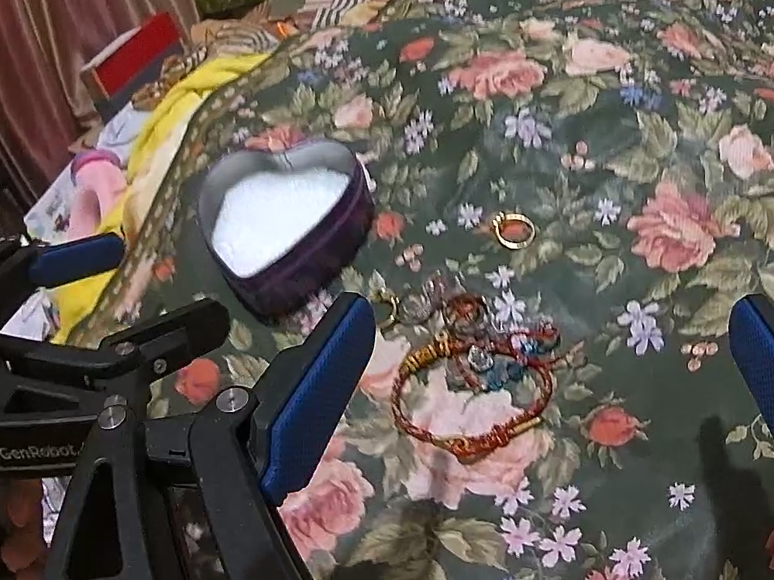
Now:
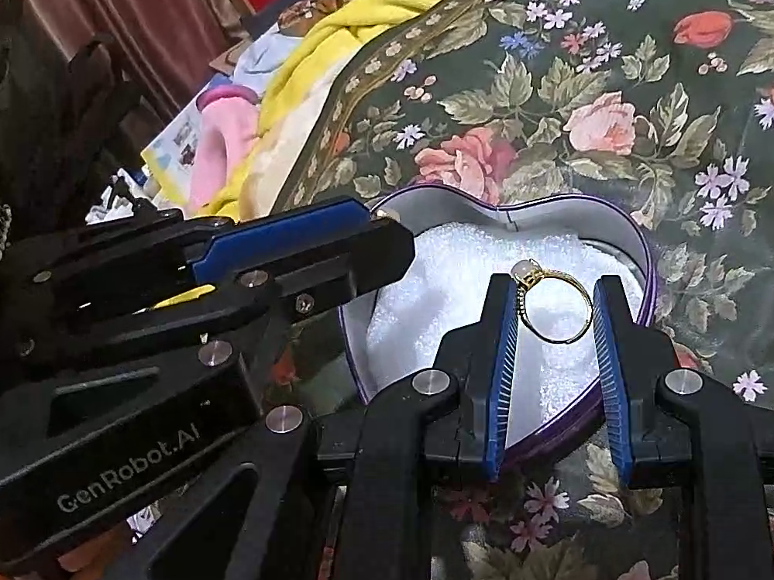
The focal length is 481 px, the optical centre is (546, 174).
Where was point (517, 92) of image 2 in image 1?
[306, 104]
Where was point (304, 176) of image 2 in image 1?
[172, 180]
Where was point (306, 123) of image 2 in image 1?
[171, 151]
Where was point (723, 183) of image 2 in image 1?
[419, 128]
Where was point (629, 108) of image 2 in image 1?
[369, 101]
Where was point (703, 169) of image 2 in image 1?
[408, 124]
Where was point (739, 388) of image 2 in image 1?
[429, 228]
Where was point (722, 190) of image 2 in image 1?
[418, 132]
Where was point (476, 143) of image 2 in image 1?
[281, 132]
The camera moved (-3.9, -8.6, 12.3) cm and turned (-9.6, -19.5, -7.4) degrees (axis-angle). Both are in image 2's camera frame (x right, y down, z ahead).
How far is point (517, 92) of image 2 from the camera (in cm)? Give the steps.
Same point in image 1: (306, 104)
Lens distortion: too large to triangulate
Depth ≈ 23.2 cm
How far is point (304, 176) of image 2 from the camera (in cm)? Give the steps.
Same point in image 1: (172, 180)
Lens distortion: too large to triangulate
Depth ≈ 26.1 cm
